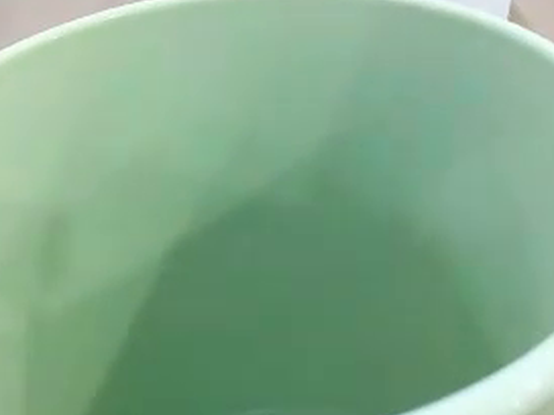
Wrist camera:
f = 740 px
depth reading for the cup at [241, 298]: 14 cm
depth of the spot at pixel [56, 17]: 53 cm
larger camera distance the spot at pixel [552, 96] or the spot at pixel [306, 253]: the spot at pixel [306, 253]
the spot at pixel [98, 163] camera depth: 12 cm
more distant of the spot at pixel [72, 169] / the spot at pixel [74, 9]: the spot at pixel [74, 9]
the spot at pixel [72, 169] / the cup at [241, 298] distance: 4 cm
